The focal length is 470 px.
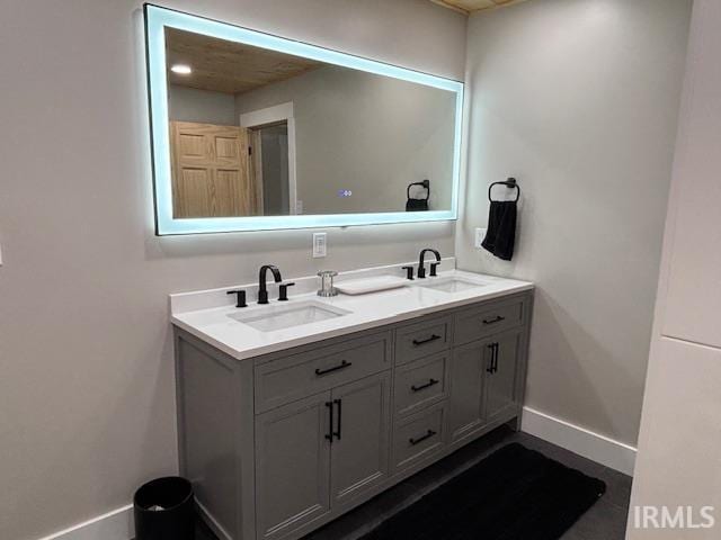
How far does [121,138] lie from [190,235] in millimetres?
430

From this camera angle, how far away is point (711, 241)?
1203 millimetres

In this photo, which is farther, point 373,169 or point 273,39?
point 373,169

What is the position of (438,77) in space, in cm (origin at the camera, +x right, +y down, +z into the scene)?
(46, -112, 276)

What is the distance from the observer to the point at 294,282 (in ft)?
7.32

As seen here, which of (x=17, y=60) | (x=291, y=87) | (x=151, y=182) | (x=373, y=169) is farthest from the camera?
(x=373, y=169)

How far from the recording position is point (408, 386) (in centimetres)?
207

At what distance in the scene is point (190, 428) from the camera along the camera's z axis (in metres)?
1.92

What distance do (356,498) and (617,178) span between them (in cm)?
192

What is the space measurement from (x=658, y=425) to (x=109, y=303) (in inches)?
73.0

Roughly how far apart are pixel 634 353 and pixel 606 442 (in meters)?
0.51

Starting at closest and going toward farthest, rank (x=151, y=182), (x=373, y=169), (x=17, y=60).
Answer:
(x=17, y=60) → (x=151, y=182) → (x=373, y=169)

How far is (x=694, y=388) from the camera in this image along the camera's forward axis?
129 centimetres

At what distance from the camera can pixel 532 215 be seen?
2656mm

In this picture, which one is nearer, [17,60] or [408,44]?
[17,60]

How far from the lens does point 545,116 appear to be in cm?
254

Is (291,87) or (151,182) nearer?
(151,182)

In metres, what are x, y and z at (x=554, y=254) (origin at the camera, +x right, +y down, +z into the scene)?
(1.06, -0.08, 2.58)

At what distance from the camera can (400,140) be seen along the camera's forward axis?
107 inches

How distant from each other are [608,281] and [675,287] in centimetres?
120

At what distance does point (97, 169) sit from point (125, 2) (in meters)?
0.59

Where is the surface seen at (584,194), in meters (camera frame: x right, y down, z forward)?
(1.15, -0.39, 2.44)

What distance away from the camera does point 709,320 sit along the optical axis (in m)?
1.23
